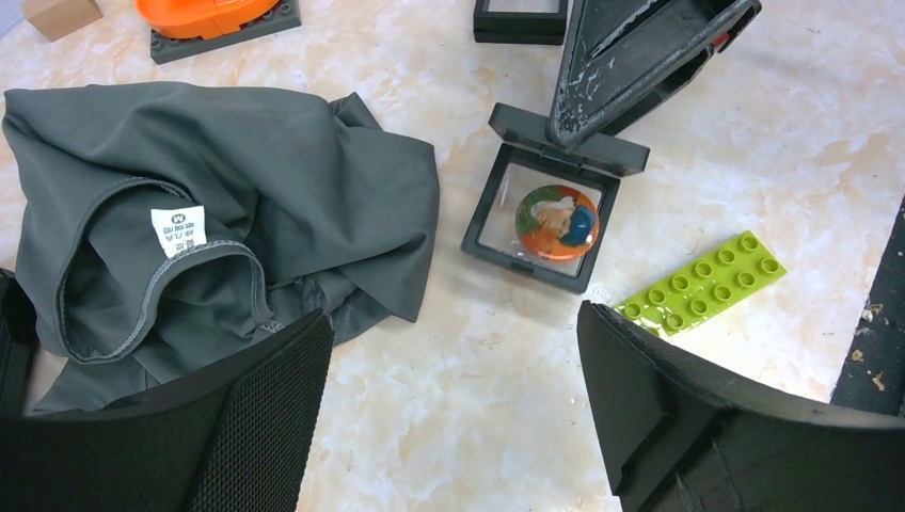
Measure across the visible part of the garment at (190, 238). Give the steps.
Real span ≈ 26.5 cm
Opposite edges: (17, 253), (438, 218)
Span in the image = √((438 − 17)² + (253 − 218)²) = 422 px
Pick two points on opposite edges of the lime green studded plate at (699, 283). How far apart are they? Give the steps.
Real span ≈ 3.2 cm
Opposite edges: (686, 265), (715, 316)
Span in the image = √((715 − 686)² + (316 − 265)²) = 59 px
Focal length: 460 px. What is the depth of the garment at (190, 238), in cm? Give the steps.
Depth = focal length × real span / span in the image = 460 × 26.5 / 422 = 28.9 cm
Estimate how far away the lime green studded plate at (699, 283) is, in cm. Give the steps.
Depth = focal length × real span / span in the image = 460 × 3.2 / 59 = 24.9 cm
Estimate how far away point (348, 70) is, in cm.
36.3
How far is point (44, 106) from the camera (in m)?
0.287
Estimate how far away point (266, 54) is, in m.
0.380
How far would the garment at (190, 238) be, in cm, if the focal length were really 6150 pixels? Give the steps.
Depth = focal length × real span / span in the image = 6150 × 26.5 / 422 = 386.2 cm
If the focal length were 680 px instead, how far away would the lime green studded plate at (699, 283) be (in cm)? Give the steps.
Depth = focal length × real span / span in the image = 680 × 3.2 / 59 = 36.9 cm
